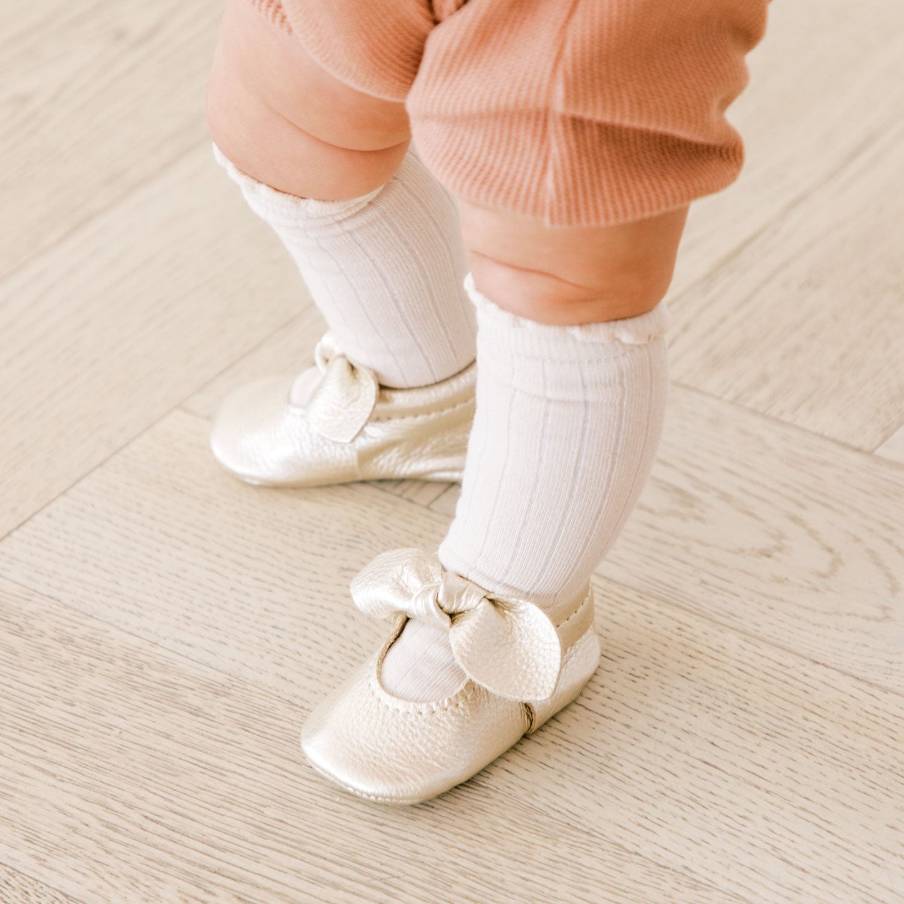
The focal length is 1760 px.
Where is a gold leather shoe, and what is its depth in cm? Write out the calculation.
Position in the image: (472, 715)
Edge pixels: (314, 767), (591, 590)
Size in pixels = sqrt((591 - 314)^2 + (767 - 590)^2) = 329 px
True size ≈ 11.3 cm
Depth = focal length * true size / size in pixels = 1760 * 11.3 / 329 = 60.4 cm
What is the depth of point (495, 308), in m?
0.544
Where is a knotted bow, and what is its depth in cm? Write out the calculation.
Position in the image: (469, 623)
Edge pixels: (368, 565), (558, 675)
Size in pixels = sqrt((558 - 368)^2 + (675 - 565)^2) = 220 px
True size ≈ 7.4 cm
Depth = focal length * true size / size in pixels = 1760 * 7.4 / 220 = 59.2 cm
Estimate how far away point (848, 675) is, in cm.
64.6
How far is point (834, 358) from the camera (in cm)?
78.0
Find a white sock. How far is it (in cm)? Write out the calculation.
Position in the image: (544, 467)
Edge pixels: (428, 699), (664, 301)
Size in pixels = sqrt((664 - 428)^2 + (699 - 301)^2) = 463 px
True size ≈ 15.0 cm
Depth = focal length * true size / size in pixels = 1760 * 15.0 / 463 = 57.0 cm
